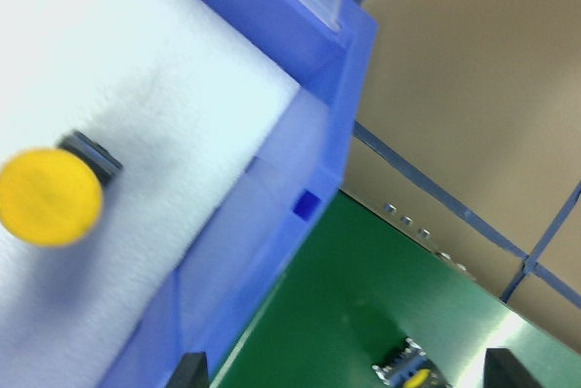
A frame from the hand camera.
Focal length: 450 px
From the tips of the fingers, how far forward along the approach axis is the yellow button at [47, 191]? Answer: Approx. 0.7 inches.
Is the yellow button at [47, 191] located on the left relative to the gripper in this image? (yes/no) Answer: Yes.
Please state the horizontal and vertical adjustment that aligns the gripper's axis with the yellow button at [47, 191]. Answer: Left 4.4 inches, up 2.3 inches.
